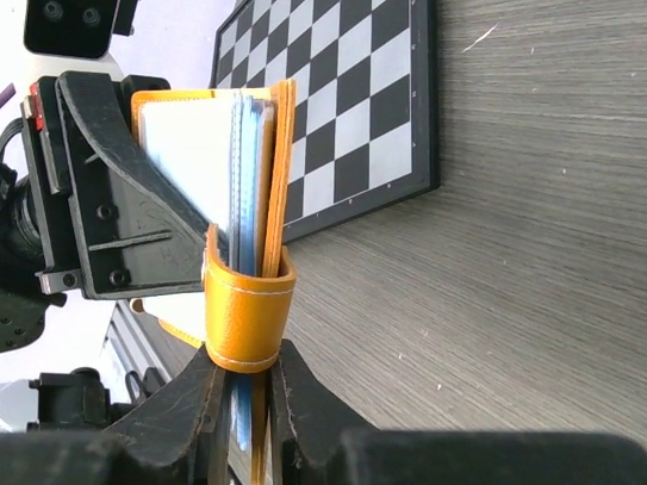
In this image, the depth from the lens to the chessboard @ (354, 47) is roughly 38.7 cm.
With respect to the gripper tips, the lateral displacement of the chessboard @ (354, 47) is 7.2 cm right.
